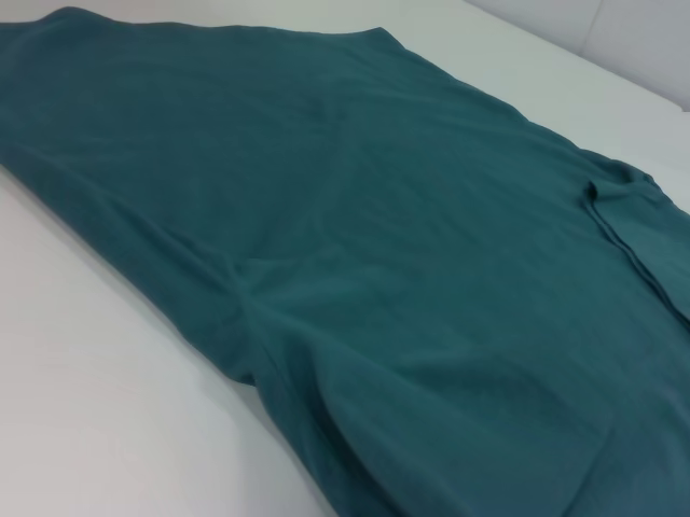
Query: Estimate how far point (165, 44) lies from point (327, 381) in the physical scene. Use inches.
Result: 18.3 in
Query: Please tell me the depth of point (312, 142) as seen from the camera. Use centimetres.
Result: 53.7 cm
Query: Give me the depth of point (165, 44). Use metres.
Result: 0.646 m
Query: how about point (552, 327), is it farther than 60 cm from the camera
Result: No
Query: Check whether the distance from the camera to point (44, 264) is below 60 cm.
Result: Yes
